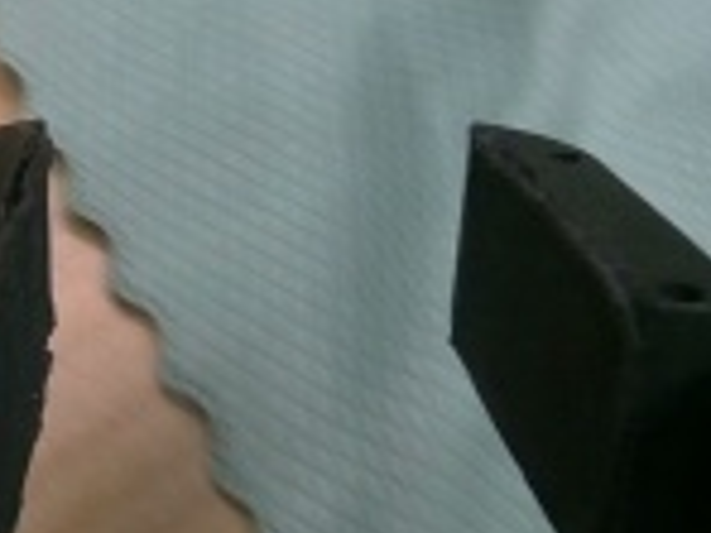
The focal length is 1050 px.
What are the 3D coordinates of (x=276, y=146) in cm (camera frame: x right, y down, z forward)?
(-1.2, -1.8, 15.3)

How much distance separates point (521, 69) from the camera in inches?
6.60

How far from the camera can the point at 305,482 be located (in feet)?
0.439

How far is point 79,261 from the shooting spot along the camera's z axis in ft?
0.455

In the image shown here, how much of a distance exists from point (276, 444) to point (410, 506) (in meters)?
0.018

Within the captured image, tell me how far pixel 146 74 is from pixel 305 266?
38 millimetres

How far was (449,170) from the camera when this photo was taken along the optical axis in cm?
15.7

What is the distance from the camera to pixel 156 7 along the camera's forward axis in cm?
15.8

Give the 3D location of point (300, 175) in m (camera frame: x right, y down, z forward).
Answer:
(-0.008, -0.013, 0.152)

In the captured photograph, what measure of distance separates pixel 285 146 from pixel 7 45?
0.045 meters

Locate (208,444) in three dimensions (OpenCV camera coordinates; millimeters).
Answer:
(-19, 22, 133)

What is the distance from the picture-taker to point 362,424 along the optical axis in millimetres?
139

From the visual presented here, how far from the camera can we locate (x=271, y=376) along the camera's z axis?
0.454 ft

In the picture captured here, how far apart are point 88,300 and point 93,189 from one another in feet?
0.054

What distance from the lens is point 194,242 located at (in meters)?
0.143

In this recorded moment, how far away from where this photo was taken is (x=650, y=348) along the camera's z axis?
7.5 cm

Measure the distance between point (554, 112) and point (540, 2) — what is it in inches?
0.83

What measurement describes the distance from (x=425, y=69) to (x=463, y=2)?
1.5 centimetres
